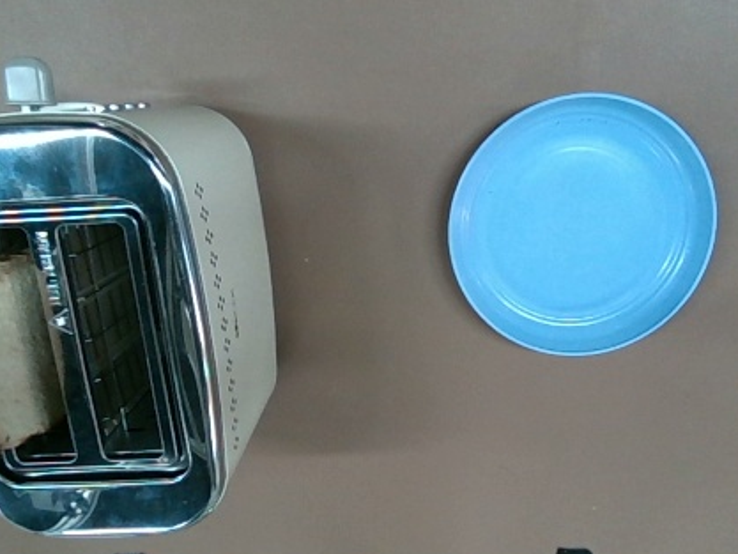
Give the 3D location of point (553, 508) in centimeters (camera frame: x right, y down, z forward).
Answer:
(16.4, 20.7, 59.7)

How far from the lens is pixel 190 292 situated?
0.371m

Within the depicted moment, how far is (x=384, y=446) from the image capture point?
59.0cm

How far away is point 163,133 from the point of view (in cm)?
37.7

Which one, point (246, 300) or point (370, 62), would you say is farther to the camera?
point (370, 62)

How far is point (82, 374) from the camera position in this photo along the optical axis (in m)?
0.387

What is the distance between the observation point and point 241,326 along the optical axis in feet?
1.460

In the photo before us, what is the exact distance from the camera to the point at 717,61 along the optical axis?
490 millimetres

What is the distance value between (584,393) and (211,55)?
1.305ft

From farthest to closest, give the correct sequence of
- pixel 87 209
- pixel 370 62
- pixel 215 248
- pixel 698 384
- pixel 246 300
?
pixel 698 384, pixel 370 62, pixel 246 300, pixel 215 248, pixel 87 209

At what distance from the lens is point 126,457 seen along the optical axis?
1.320 ft

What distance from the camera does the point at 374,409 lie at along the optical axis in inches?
22.86

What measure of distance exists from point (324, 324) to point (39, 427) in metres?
0.232

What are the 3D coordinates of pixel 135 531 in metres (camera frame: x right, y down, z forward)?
(-0.141, 0.154, 0.412)

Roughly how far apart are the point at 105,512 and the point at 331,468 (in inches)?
9.03

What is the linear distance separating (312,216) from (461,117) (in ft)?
0.446

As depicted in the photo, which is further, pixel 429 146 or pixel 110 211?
pixel 429 146

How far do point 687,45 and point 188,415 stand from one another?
0.425 meters

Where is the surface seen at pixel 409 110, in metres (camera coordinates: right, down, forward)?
(0.031, -0.123, 0.513)

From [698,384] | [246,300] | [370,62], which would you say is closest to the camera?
[246,300]

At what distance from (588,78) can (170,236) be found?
1.056 feet

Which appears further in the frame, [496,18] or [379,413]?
[379,413]

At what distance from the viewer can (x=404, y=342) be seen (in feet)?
1.846
